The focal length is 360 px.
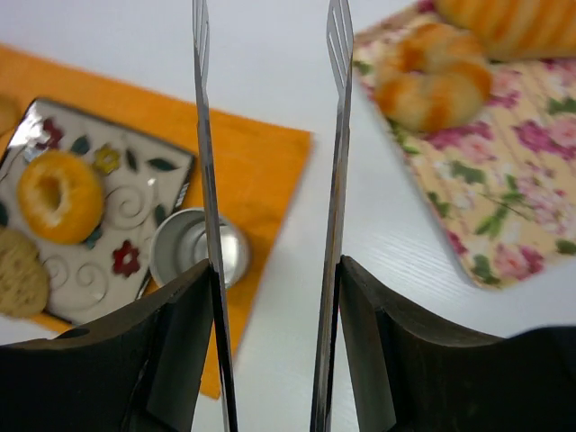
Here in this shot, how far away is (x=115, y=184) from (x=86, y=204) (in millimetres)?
43

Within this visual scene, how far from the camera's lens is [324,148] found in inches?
14.70

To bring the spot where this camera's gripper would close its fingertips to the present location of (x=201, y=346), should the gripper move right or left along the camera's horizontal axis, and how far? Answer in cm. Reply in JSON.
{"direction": "left", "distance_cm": 2.5}

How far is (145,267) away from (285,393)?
189 mm

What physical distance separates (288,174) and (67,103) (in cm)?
27.2

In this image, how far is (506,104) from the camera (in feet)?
1.16

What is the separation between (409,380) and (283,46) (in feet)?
1.29

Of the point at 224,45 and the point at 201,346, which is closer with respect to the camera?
the point at 201,346

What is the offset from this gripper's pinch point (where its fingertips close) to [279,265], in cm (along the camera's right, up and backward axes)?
(-0.5, -2.8, -21.6)

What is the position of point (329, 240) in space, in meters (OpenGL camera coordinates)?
(0.040, -0.022, -0.358)

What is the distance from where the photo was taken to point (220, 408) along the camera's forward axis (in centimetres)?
35.5

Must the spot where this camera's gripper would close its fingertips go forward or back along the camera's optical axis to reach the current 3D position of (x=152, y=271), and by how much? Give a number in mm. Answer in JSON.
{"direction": "forward", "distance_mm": 146}

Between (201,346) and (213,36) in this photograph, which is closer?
(201,346)

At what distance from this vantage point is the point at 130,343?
7.0 centimetres

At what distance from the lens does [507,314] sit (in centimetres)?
33.7

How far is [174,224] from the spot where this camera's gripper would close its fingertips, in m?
0.19

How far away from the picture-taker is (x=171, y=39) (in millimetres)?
406

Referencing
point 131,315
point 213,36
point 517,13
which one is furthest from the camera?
point 213,36

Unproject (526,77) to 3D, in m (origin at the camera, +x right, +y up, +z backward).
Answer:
(0.240, 0.142, -0.355)

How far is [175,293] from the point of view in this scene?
101 millimetres

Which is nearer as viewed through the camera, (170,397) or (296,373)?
(170,397)

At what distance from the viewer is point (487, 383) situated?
0.144 feet

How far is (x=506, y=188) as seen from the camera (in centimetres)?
34.7

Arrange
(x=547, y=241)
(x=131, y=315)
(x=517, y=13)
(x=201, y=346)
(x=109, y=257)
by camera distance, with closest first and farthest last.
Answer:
1. (x=131, y=315)
2. (x=201, y=346)
3. (x=517, y=13)
4. (x=547, y=241)
5. (x=109, y=257)

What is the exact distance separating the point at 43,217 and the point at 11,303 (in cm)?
8.7

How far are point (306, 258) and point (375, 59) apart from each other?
0.727 ft

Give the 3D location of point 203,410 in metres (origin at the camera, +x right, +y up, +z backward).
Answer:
(-0.087, -0.194, -0.356)
